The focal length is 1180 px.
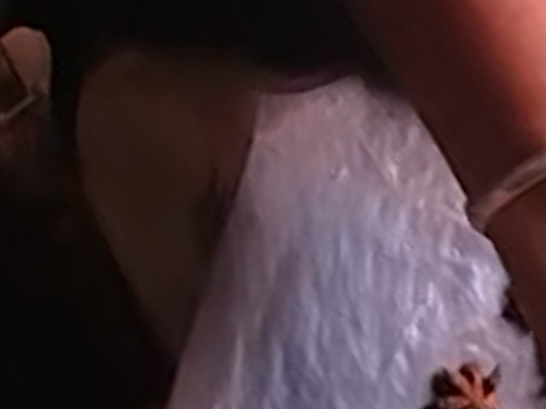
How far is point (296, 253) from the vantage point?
1.460 ft

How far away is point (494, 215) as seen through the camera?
350mm

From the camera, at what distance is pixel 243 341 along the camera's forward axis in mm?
434

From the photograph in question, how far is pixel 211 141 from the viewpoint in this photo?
0.558 meters

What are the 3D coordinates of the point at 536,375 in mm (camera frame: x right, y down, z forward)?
(96, 63, 444)

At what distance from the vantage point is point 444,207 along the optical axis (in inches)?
17.86

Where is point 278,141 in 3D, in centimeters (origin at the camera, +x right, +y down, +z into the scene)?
(0.2, -2.5, 46.0)

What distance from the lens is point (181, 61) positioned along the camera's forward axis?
21.43 inches

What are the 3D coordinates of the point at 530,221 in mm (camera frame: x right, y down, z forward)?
(72, 5, 337)

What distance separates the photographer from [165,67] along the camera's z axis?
55.2cm

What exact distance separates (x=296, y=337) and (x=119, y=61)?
193 millimetres

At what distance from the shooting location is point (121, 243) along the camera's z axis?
592mm

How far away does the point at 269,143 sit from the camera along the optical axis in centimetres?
45.9

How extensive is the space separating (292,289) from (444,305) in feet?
0.188
